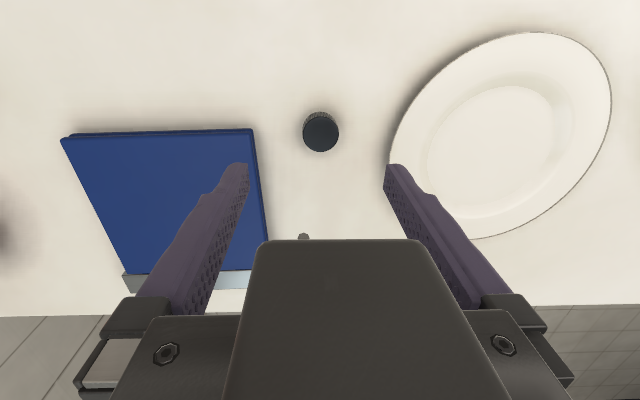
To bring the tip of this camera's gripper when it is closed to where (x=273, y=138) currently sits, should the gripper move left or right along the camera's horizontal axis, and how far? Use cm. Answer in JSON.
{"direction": "left", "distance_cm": 4.2}

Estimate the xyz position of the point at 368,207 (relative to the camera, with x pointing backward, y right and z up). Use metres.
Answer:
(-0.302, 0.053, -0.008)

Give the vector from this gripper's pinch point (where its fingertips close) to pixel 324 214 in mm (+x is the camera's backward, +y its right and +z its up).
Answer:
(-136, 6, -30)

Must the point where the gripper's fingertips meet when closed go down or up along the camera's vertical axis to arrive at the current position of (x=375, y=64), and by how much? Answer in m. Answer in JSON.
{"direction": "up", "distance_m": 0.098}

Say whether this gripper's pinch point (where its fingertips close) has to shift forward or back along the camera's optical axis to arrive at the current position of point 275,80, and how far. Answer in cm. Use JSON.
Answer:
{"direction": "forward", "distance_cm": 6.6}

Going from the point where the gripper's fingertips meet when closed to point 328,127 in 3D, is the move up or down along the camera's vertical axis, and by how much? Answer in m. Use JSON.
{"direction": "up", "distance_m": 0.047}

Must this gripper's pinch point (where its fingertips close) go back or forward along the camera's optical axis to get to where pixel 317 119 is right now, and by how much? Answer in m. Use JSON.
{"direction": "forward", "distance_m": 0.066}

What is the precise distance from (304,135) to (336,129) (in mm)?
28

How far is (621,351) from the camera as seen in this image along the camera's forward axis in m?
2.089

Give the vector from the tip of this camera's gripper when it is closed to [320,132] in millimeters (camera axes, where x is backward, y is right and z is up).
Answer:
(-72, 2, 44)

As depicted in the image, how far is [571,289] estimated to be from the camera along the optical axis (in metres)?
0.385

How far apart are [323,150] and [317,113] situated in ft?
0.105

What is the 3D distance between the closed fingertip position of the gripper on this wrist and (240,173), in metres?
0.045

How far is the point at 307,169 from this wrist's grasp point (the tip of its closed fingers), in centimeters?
11.0

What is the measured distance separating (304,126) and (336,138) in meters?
0.030

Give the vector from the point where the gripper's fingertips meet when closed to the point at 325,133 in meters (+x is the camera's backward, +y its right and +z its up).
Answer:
(-0.072, 0.006, 0.043)

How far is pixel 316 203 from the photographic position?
0.297 metres

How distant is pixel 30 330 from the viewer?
595 mm

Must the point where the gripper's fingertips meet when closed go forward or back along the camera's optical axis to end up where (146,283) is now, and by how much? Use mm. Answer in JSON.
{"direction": "back", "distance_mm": 86}

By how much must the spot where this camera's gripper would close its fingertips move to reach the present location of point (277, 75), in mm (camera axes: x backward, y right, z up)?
(-64, -34, 89)
